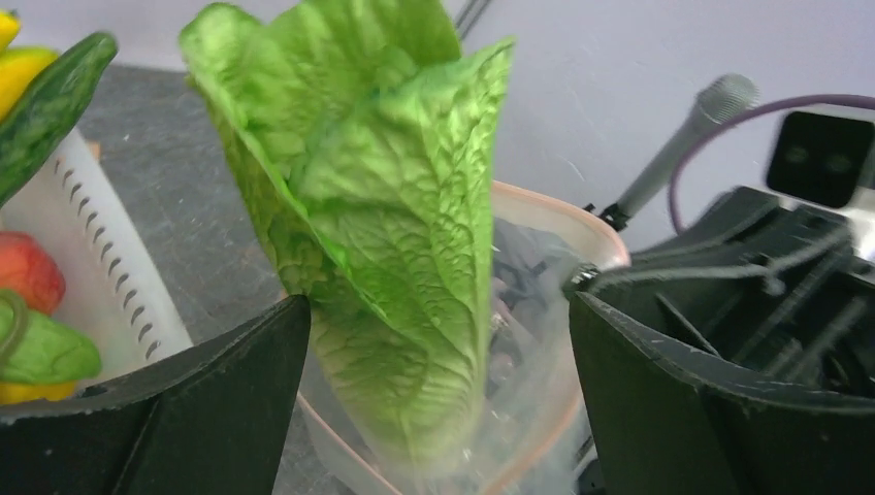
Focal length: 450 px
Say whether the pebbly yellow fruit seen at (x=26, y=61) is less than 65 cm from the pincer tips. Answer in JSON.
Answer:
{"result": true}
